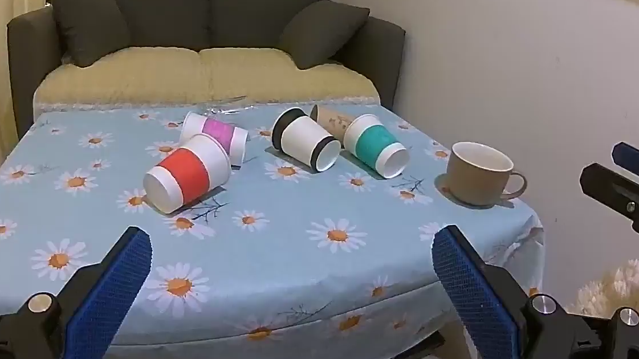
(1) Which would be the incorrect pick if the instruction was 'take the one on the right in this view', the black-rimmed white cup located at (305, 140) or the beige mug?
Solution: The black-rimmed white cup
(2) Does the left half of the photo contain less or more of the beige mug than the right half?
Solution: Less
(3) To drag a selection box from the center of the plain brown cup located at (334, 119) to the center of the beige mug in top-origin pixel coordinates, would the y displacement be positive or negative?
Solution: Positive
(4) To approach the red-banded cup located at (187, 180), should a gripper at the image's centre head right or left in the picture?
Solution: Left
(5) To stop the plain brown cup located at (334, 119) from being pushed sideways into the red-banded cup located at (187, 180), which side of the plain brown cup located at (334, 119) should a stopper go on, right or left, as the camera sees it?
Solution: Left
